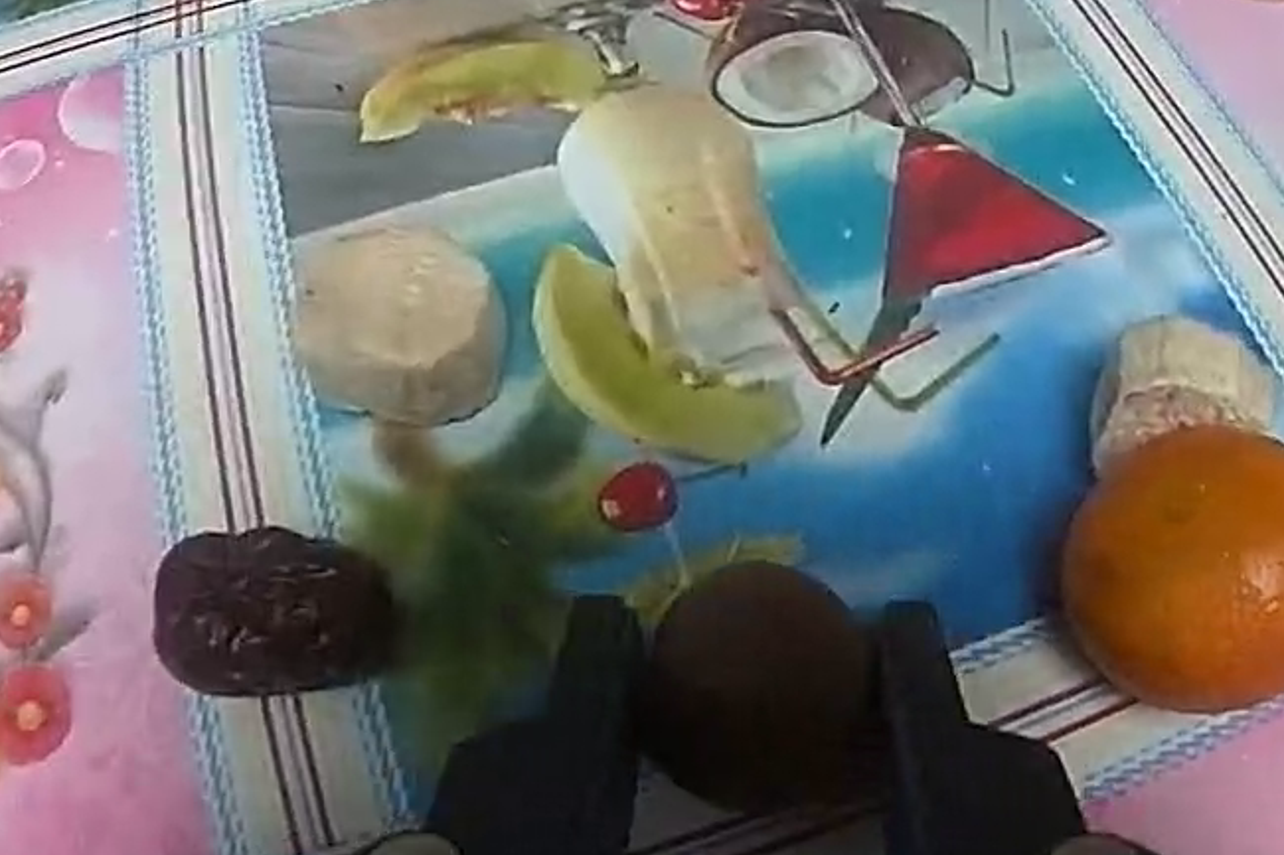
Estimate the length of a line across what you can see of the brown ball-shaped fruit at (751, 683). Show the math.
True size: about 2.5 cm
Endpoints: (740, 564), (764, 810)
Apparent size = sqrt((764 - 740)^2 + (810 - 564)^2) = 247 px
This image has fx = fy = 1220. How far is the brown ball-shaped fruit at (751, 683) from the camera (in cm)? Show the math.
Depth = focal length * true size / apparent size = 1220 * 2.5 / 247 = 12.3 cm
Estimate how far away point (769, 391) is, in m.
0.151
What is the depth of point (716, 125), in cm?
17.7
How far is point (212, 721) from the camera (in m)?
0.121
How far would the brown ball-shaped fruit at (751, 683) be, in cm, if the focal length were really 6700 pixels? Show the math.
Depth = focal length * true size / apparent size = 6700 * 2.5 / 247 = 67.8 cm
